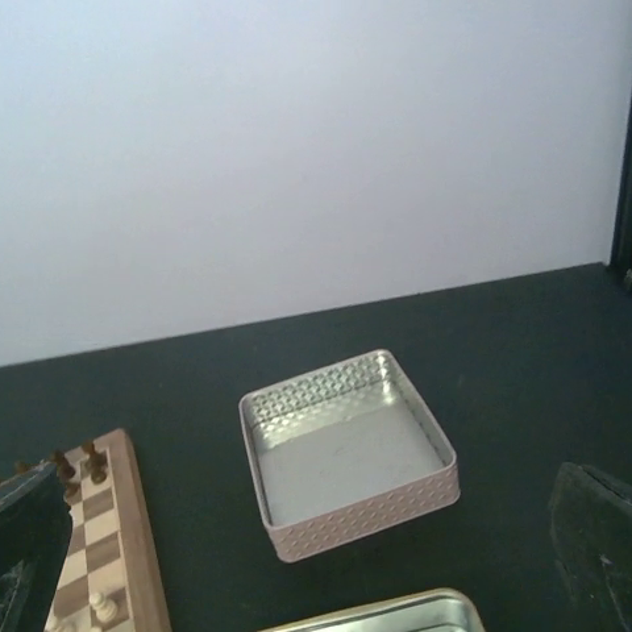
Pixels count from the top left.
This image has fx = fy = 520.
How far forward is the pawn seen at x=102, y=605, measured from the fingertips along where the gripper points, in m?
About 0.188 m
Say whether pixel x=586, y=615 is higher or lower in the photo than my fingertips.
Lower
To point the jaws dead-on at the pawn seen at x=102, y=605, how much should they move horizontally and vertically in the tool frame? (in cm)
15.7 cm left, then 30.7 cm down
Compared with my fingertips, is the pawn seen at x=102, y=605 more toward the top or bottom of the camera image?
Bottom
